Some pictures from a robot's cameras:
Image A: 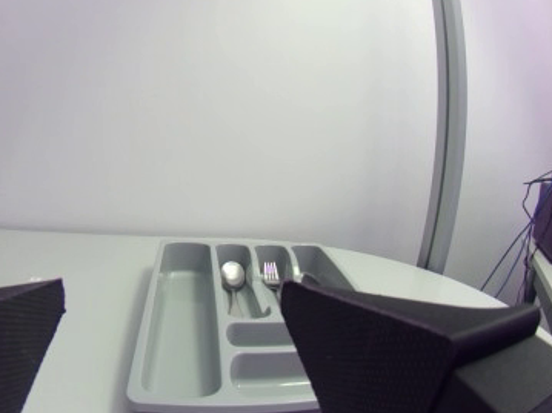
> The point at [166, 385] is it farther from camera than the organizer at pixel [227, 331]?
No
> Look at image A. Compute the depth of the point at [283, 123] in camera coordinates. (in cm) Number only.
80.3
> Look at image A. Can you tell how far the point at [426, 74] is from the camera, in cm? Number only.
89.0
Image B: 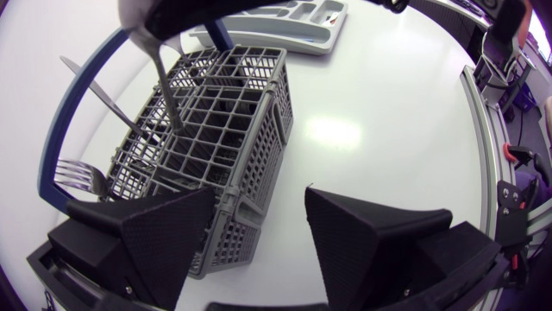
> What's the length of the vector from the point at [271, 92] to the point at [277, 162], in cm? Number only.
9.9
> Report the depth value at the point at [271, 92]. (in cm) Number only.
16.1
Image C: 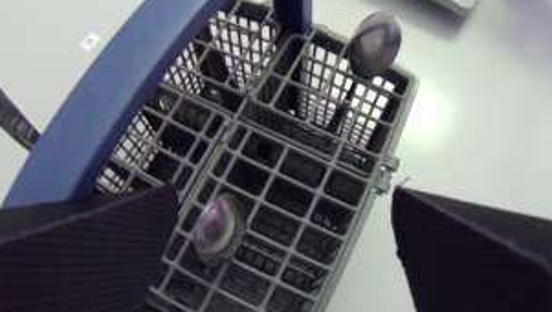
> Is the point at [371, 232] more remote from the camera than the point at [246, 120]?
Yes
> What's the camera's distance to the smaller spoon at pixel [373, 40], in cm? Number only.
19.3
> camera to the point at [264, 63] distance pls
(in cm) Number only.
20.6
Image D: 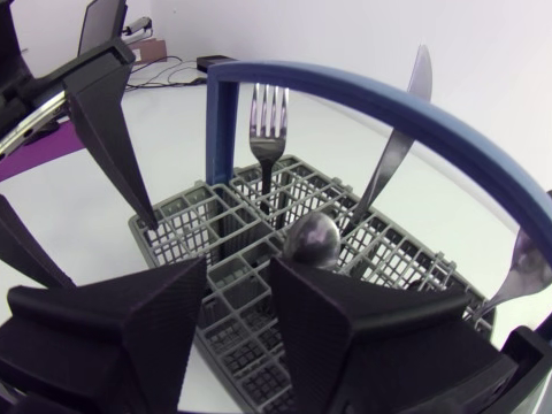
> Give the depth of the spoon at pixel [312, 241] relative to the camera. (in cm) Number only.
10.3
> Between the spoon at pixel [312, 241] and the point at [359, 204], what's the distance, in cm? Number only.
7.6
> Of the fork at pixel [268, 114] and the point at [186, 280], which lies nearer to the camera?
point at [186, 280]
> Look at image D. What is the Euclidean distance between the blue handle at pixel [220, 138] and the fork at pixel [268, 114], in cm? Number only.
3.4
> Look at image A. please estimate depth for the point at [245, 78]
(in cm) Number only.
75.5
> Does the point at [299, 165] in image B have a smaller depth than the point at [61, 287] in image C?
No
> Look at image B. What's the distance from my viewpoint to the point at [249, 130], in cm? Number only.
14.5
